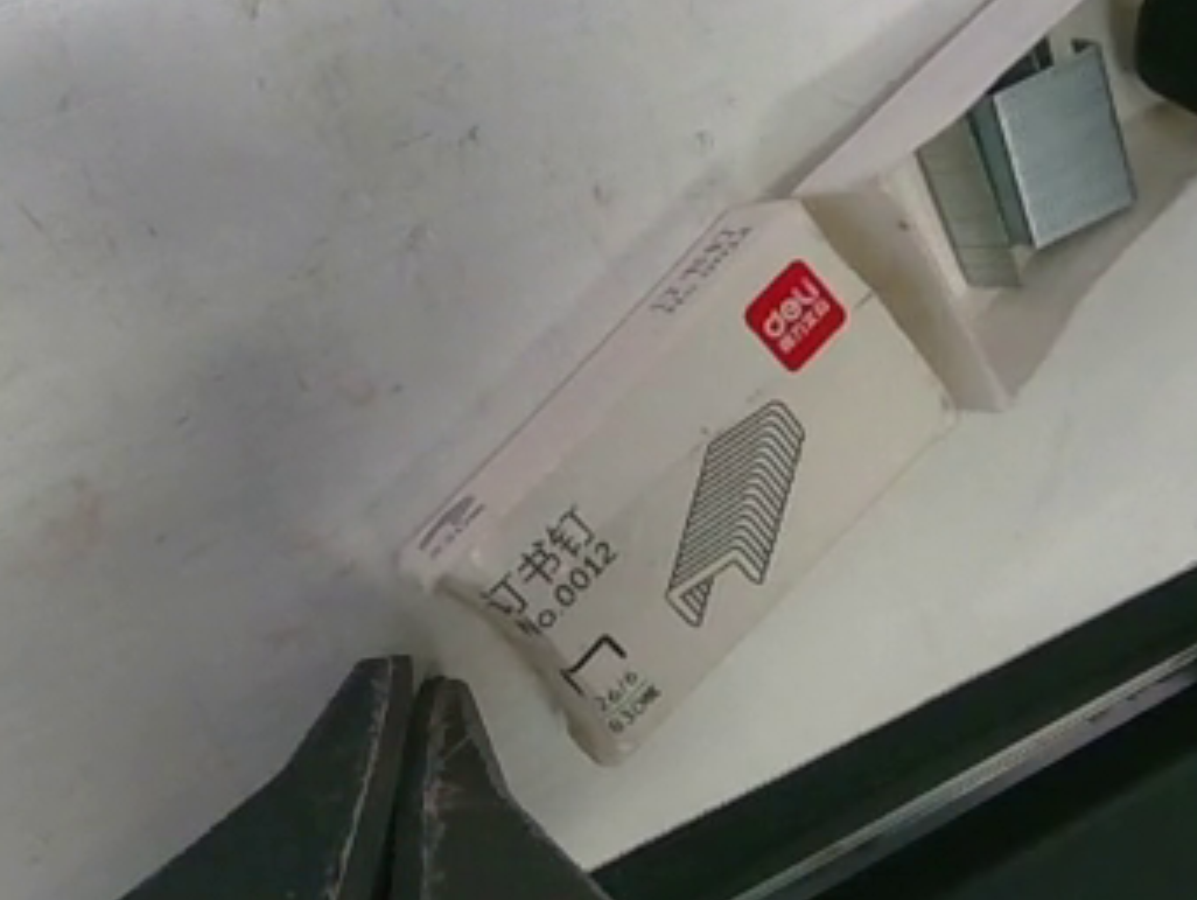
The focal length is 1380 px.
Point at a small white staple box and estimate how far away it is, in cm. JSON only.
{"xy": [757, 404], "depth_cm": 13.7}
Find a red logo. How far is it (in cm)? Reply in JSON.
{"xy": [796, 316], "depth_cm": 13.6}
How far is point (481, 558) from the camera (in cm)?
13.3
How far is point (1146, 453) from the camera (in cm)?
17.9
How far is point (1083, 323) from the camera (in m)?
0.169
